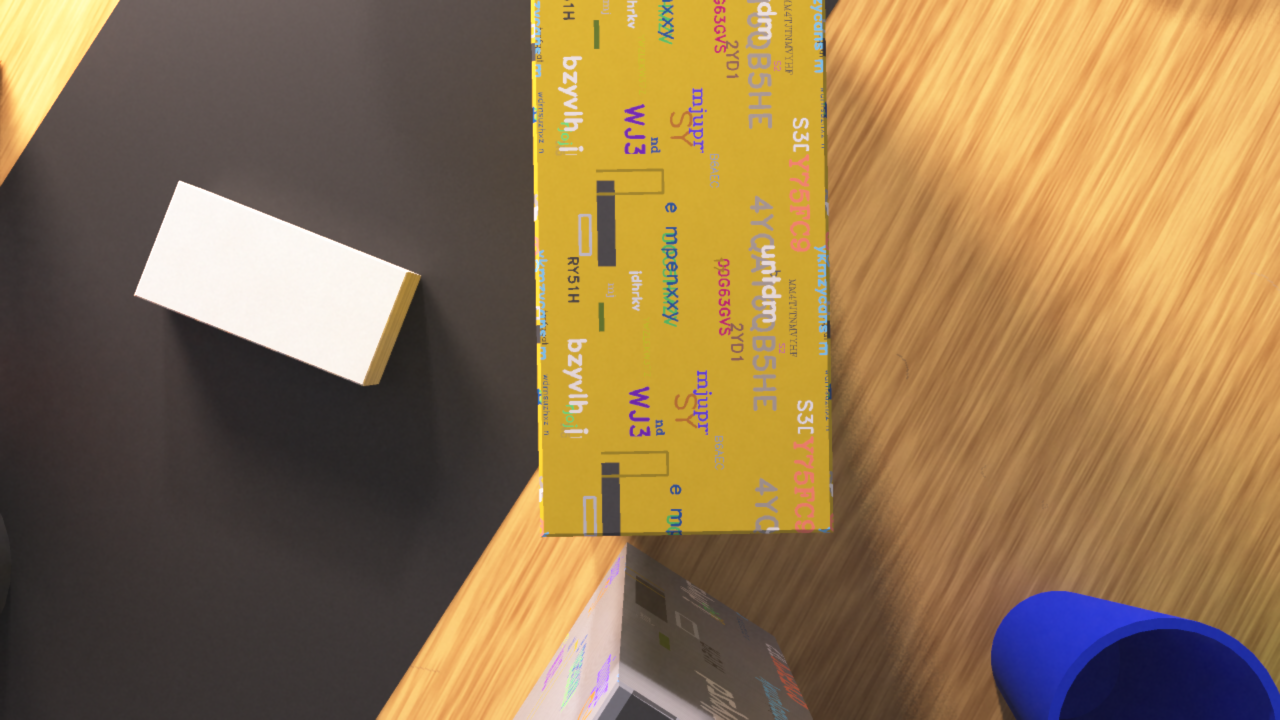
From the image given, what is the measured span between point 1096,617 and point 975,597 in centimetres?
8.3

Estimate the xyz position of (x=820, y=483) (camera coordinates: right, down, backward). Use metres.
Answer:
(0.038, 0.026, -0.317)

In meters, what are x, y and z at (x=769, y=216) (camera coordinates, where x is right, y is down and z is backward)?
(0.027, -0.030, -0.316)

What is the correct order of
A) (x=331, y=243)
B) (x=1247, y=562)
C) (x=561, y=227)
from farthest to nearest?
(x=1247, y=562), (x=331, y=243), (x=561, y=227)

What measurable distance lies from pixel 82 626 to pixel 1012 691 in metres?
0.315

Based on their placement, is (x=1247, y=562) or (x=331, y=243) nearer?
(x=331, y=243)

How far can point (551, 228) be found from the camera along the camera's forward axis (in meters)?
0.316

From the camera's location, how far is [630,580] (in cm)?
44.2

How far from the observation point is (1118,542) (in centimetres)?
52.2

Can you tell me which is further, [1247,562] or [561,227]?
[1247,562]

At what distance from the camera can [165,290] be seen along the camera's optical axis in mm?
491

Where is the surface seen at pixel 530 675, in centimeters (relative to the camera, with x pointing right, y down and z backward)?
(-3.8, 11.0, -52.3)

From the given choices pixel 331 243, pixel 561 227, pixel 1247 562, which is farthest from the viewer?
pixel 1247 562

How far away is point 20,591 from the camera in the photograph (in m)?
0.522

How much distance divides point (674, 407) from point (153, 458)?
0.271 m

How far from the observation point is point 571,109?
31.6 centimetres

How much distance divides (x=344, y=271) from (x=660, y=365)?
20.4 cm

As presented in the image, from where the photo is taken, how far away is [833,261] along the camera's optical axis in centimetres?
52.1

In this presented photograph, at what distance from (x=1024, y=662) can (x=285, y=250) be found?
0.269 m

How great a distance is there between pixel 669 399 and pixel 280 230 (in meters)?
0.219

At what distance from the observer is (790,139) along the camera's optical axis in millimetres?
316

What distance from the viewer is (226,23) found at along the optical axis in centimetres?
52.0
